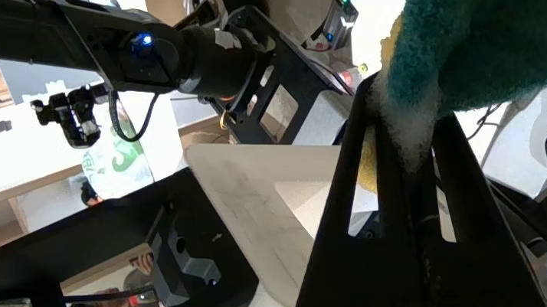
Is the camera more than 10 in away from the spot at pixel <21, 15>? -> yes
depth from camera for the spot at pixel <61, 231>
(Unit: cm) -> 28.3 cm
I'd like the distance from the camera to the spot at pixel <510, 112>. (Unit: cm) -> 102.3 cm
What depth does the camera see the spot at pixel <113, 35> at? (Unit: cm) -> 53.2 cm
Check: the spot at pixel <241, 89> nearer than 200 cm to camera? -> yes
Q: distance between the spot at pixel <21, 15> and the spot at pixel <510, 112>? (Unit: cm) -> 92.8 cm
